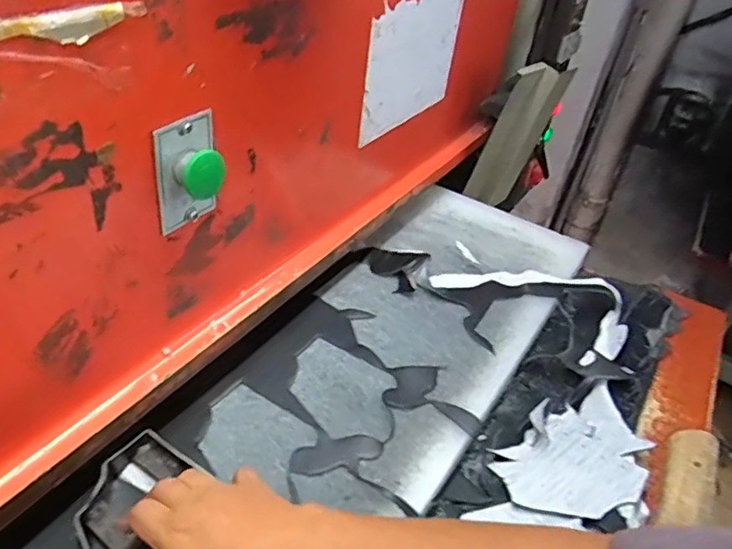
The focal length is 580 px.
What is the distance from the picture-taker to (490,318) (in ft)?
2.444

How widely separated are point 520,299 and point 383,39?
1.222 feet

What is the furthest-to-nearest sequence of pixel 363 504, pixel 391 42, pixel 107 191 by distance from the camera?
pixel 391 42
pixel 363 504
pixel 107 191

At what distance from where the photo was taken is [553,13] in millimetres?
988

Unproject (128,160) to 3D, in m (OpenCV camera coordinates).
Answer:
(-0.168, -0.081, 0.413)

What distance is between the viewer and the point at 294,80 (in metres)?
0.700

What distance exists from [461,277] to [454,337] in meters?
0.130

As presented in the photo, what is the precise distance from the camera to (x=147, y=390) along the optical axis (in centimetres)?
50.7

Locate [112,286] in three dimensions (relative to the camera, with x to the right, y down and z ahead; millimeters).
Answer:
(-194, 9, 447)

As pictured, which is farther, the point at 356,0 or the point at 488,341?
the point at 488,341

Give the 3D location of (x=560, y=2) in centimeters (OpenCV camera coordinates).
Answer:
(32.7, -45.9, 98.1)

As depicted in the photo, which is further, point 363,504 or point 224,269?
point 224,269

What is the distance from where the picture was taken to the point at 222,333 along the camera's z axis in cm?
57.2

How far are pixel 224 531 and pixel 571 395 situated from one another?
18.30 inches

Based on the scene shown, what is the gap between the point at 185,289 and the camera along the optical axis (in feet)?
1.736

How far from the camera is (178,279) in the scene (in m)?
0.518

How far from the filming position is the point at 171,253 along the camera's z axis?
49.0cm

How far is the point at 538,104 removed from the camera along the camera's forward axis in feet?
3.226

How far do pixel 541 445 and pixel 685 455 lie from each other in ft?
0.459

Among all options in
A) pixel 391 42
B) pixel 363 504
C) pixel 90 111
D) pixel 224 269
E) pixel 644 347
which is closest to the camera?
pixel 90 111

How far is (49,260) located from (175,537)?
19.9cm

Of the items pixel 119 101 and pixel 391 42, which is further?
pixel 391 42

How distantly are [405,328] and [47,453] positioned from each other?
402mm
